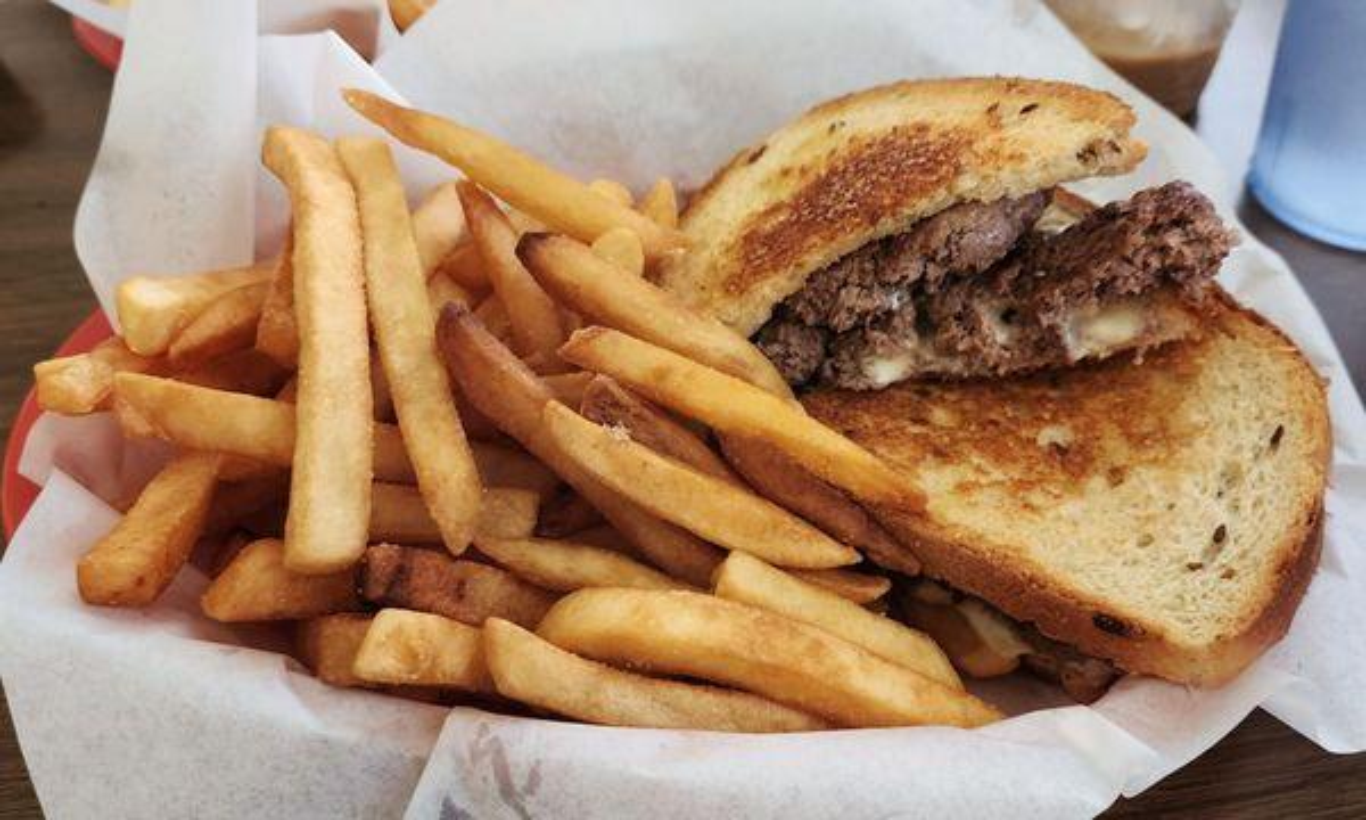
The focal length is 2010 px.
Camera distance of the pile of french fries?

The camera is separated from the pile of french fries by 0.355 meters.

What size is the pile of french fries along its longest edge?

The span of the pile of french fries along its longest direction is 0.161 meters.

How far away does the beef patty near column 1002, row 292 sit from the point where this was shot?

The beef patty near column 1002, row 292 is at a depth of 0.398 meters.

